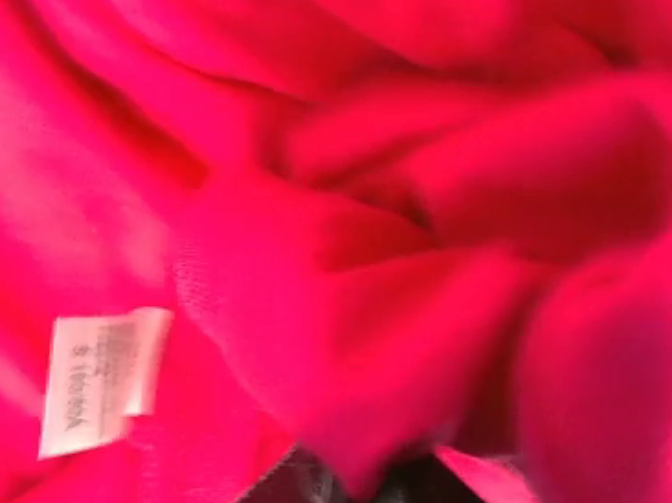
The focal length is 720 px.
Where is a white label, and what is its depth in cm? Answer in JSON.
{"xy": [105, 357], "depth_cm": 16.8}
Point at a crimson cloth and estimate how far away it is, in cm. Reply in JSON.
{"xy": [557, 167], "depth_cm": 13.0}
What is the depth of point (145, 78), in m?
0.138
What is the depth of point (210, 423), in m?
0.173
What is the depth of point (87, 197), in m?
0.157
